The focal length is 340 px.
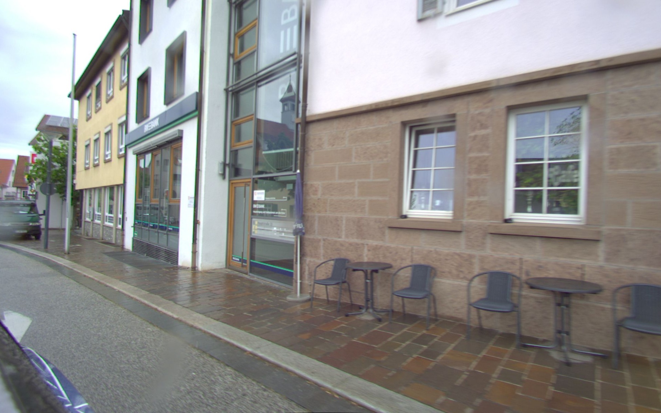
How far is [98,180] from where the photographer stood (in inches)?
795

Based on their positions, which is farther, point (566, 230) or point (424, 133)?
point (424, 133)

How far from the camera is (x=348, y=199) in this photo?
5.82 metres

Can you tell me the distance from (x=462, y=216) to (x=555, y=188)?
1105 mm

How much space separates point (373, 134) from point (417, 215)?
1438mm

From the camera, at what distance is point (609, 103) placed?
3.68m

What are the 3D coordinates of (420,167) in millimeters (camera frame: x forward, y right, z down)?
(5331, 1482, -577)

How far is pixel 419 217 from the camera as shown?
512 cm

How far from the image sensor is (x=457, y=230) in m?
4.65

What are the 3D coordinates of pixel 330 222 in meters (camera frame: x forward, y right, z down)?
(5.97, 0.08, 0.30)

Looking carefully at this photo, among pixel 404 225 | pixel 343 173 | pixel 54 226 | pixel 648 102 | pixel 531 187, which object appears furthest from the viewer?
pixel 54 226

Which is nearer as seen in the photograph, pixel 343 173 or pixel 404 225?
pixel 404 225

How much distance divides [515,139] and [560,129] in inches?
19.2

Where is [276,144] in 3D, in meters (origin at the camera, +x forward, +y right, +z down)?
(7.73, -1.10, -1.33)

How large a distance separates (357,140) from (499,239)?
2.60 m

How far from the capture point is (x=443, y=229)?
15.6 ft

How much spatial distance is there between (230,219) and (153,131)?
5.07 metres

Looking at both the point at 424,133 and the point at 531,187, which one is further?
the point at 424,133

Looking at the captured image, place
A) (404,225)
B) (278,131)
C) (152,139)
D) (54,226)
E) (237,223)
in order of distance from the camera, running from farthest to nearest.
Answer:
1. (54,226)
2. (152,139)
3. (237,223)
4. (278,131)
5. (404,225)

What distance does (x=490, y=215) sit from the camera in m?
4.43

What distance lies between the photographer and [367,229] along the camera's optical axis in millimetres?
5520

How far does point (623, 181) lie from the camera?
3629 mm

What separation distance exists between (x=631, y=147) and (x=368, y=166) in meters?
3.20
